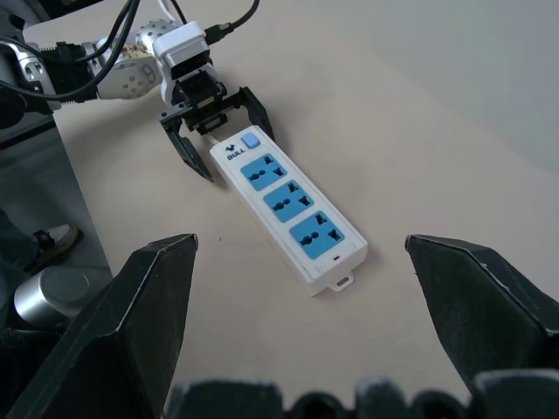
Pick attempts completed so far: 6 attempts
**Question:** Who's farther from the camera here, the surface at (463, 276) or the surface at (390, 144)?
**Answer:** surface at (390, 144)

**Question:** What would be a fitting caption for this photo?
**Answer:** A robot gripper reaches toward one end of a white power strip with blue sockets on a beige table.

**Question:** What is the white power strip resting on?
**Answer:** The white power strip is resting on a beige tabletop.

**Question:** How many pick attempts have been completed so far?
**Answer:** 6 attempts have been completed so far.

**Question:** How far from the camera would you say the surface at (136, 128) is? I need it in millimeters. Just the number.
**Answer:** 420

**Question:** What's the z-distance of the strip @ (288, 205) from the camera? I need it in millimeters. Just the number.
**Answer:** 288

**Question:** Based on this photo, what's the distance between the surface at (428, 105) and the strip @ (288, 205)? I need it in millimeters. Just the number.
**Answer:** 221

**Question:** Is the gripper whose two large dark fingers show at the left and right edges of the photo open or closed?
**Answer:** It is open.

